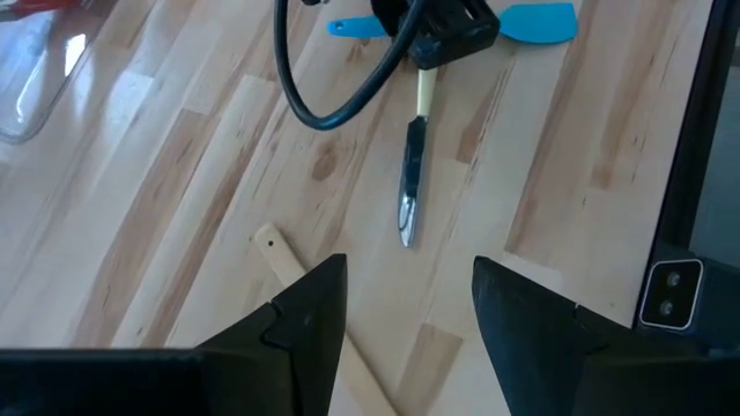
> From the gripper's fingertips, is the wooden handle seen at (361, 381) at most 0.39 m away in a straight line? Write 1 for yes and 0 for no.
1
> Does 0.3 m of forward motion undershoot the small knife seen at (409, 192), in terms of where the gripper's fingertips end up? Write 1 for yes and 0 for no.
0
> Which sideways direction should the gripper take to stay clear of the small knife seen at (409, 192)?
Left
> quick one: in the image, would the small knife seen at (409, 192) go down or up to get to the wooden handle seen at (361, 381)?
Down
